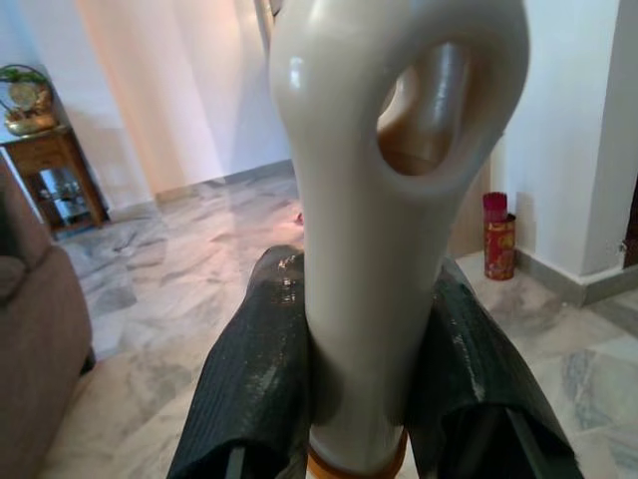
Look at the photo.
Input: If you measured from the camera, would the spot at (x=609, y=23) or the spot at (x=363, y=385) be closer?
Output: the spot at (x=363, y=385)
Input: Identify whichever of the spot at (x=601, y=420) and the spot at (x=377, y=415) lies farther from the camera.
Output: the spot at (x=601, y=420)
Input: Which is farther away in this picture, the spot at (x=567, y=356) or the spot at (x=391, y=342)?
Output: the spot at (x=567, y=356)
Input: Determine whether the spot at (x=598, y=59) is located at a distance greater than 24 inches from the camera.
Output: yes
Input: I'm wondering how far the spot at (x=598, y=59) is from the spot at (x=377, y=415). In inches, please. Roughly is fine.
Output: about 47 inches
